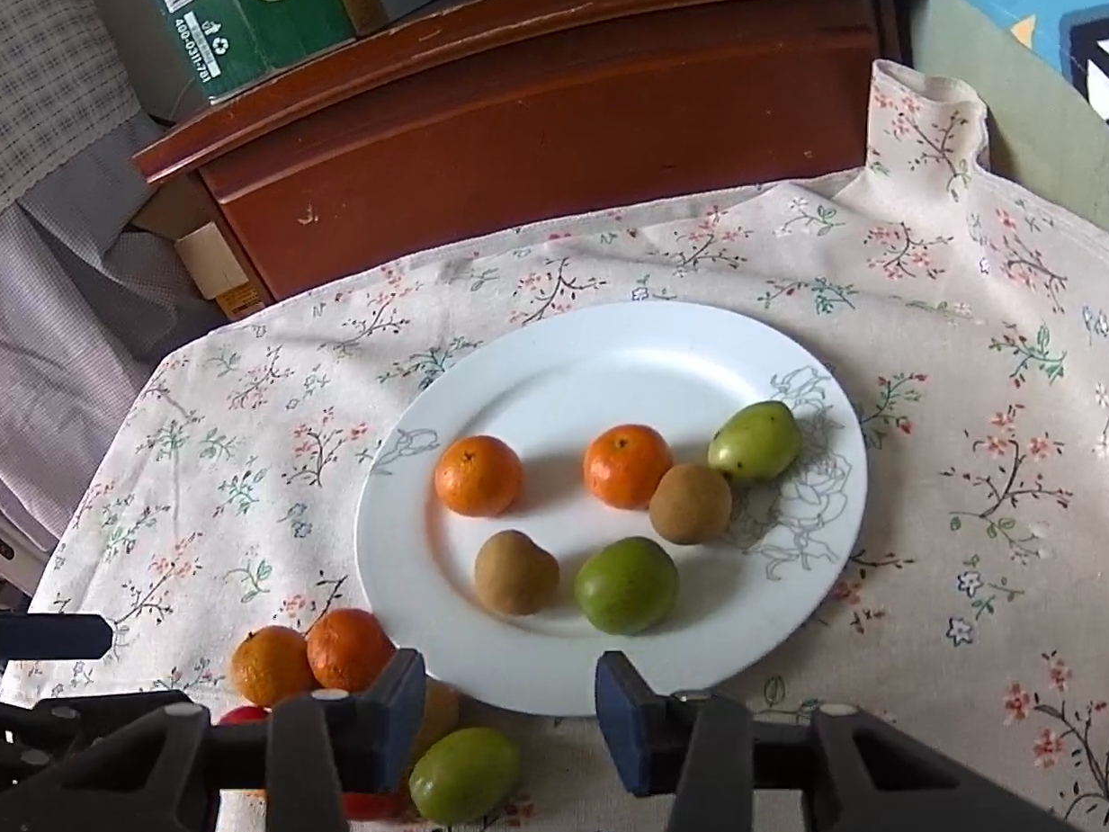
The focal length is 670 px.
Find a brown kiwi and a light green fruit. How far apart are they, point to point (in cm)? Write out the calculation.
Brown kiwi: at (693, 501), depth ~ 21.5 cm
Light green fruit: at (757, 444), depth ~ 22.0 cm
Gap across the image ~ 3.2 cm
Depth gap = 22.0 - 21.5 = 0.5 cm
Straight-line distance = sqrt(gap across the image**2 + depth gap**2) = sqrt(3.2**2 + 0.5**2) = 3.2 cm
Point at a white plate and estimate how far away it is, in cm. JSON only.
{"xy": [673, 367], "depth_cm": 28.8}
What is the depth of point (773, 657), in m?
0.20
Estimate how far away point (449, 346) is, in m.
0.36
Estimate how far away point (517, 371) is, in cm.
31.4
